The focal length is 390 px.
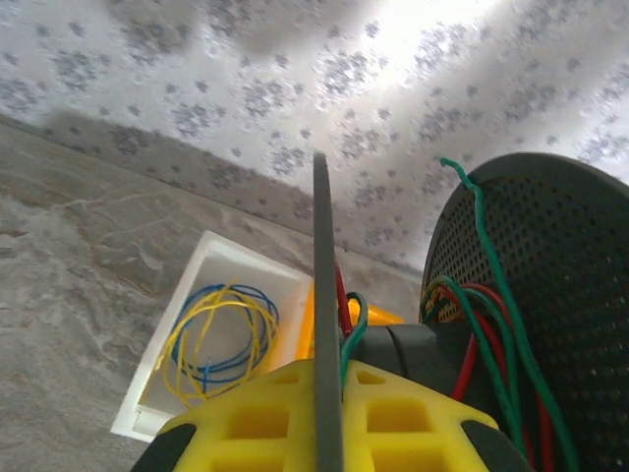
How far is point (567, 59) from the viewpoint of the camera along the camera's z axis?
343 mm

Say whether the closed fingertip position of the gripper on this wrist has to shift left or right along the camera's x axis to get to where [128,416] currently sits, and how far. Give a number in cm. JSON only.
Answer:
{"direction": "left", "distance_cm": 15.2}

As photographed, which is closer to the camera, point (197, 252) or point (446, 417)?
point (446, 417)

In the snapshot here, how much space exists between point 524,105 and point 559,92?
0.032 m

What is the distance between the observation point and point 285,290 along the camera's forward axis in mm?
410

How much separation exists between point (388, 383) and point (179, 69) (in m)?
0.383

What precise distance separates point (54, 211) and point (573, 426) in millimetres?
459

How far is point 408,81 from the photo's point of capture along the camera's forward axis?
0.369 m

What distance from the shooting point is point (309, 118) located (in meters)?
0.410

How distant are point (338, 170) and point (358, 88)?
0.363 ft

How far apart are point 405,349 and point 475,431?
0.066m

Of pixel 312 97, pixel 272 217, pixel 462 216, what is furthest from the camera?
pixel 272 217

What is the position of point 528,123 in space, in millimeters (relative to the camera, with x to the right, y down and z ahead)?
(218, -118, 398)

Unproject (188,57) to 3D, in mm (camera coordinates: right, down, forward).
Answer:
(-124, -170, 363)

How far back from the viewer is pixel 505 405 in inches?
4.19

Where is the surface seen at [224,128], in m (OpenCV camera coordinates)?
(-0.105, -0.120, 0.426)

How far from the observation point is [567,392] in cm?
10.0

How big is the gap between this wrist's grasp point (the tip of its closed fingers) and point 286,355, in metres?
0.272

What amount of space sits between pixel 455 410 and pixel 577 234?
0.192 ft

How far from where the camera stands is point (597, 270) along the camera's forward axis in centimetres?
9.0

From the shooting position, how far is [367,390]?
7.4 centimetres

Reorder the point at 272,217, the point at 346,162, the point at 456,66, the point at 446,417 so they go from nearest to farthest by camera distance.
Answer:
the point at 446,417
the point at 456,66
the point at 346,162
the point at 272,217

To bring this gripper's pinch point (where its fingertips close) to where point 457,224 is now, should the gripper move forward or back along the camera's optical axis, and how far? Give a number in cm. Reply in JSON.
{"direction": "forward", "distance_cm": 7.7}

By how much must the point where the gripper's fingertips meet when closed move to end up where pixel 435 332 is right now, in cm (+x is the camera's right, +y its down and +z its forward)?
(4.0, -0.1, 4.2)

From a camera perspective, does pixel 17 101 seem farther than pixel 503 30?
Yes

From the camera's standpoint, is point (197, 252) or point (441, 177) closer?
point (197, 252)

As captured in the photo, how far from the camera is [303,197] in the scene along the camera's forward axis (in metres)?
0.508
